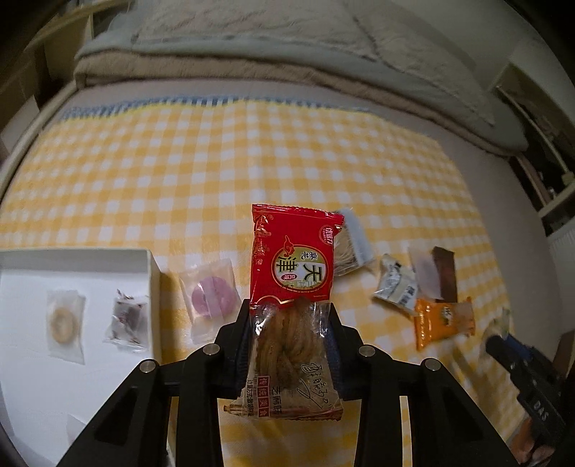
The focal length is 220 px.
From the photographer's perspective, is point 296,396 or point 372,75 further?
point 372,75

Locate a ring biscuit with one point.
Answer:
(62, 323)

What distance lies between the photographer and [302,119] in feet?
0.998

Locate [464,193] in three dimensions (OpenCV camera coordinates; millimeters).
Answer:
(360, -115, 339)

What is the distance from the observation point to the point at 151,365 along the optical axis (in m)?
0.062

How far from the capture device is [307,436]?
14.3 centimetres

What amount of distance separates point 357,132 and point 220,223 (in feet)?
0.873

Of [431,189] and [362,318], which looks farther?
[431,189]

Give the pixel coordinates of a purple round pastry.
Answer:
[212,296]

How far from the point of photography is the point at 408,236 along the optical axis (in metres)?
0.256

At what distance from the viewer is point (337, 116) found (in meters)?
0.325

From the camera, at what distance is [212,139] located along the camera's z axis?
0.838 feet

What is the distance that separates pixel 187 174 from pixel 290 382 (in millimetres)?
235

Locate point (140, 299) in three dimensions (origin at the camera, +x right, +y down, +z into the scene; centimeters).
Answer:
(-13.4, 4.5, 16.7)

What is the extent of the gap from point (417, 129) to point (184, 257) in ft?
1.961

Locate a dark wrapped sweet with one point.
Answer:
[126,318]

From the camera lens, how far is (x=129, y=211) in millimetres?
196

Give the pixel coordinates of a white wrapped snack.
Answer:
(397, 289)

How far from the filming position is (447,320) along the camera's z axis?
21.2cm

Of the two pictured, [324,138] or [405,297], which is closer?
[405,297]

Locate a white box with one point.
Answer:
(36, 352)

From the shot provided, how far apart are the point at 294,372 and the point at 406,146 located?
1.362ft

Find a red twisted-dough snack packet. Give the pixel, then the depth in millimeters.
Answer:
[293,266], 108 millimeters
